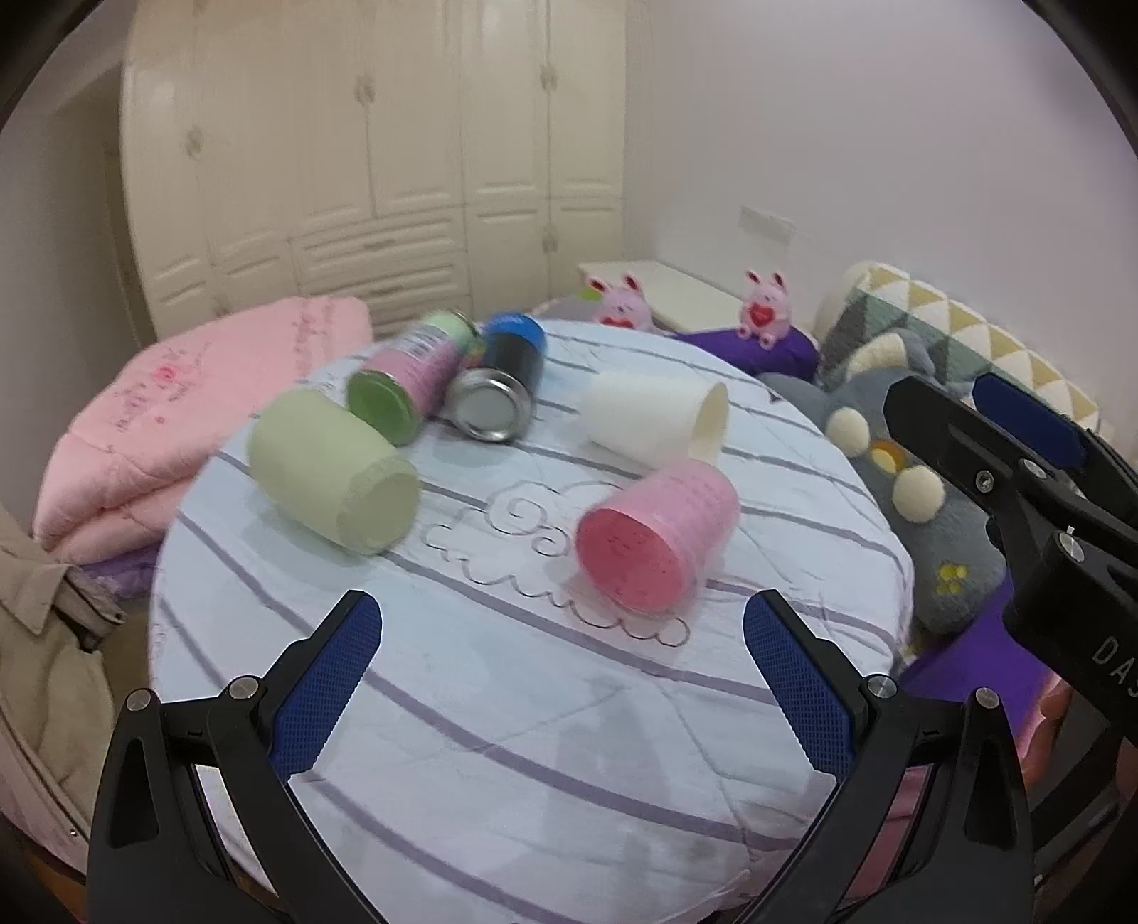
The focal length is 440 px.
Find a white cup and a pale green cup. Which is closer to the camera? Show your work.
White cup: pixel (655, 420), depth ≈ 25.9 cm
Pale green cup: pixel (335, 473), depth ≈ 21.2 cm
Comparison: 21.2 < 25.9
Closer to the camera: pale green cup
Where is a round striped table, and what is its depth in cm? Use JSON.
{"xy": [498, 711], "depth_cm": 17.1}
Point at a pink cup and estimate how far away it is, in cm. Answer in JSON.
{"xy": [655, 534], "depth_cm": 18.3}
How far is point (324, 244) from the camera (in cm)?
152.2
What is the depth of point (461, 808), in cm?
13.3
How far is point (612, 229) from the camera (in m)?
1.979
